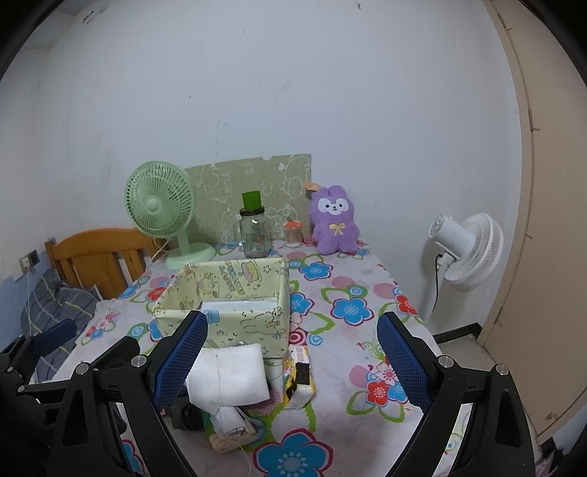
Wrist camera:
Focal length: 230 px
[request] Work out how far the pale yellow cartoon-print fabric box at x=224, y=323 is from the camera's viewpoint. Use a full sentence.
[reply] The pale yellow cartoon-print fabric box at x=224, y=323 lies at roughly 27.9 centimetres from the camera.
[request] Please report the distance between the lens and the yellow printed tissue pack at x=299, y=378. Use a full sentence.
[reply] The distance from the camera to the yellow printed tissue pack at x=299, y=378 is 22.7 centimetres.
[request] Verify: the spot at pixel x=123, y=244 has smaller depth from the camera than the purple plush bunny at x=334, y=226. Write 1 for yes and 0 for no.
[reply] 0
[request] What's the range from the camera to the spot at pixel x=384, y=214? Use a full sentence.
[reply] The z-distance from the camera to the spot at pixel x=384, y=214 is 75.1 centimetres.
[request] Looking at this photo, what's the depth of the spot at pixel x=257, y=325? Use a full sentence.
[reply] Measured from the camera, the spot at pixel x=257, y=325 is 28.0 centimetres away.
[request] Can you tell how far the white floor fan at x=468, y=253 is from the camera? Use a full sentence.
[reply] The range from the camera to the white floor fan at x=468, y=253 is 58.1 centimetres.
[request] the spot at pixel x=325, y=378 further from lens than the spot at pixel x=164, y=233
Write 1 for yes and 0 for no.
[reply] 0
